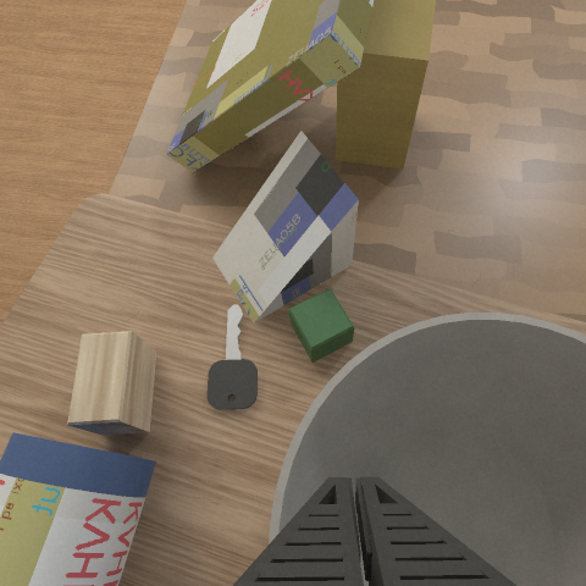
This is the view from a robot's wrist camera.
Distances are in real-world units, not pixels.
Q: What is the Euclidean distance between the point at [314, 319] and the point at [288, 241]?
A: around 4.3 centimeters
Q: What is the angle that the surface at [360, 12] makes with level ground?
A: around 48°
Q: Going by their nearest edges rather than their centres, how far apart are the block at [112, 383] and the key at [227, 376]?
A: around 2.9 centimeters
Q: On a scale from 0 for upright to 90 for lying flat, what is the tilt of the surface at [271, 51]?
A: around 48°
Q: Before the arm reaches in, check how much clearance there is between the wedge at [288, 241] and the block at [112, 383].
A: around 5.3 centimeters
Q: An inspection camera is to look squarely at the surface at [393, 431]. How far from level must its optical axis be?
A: around 41°
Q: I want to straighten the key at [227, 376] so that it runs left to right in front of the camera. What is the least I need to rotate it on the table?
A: around 89°
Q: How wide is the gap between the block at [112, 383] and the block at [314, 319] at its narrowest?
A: around 7.5 centimeters
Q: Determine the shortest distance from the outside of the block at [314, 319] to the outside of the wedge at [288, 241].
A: around 1.3 centimeters
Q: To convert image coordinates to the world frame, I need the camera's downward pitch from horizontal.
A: around 66°
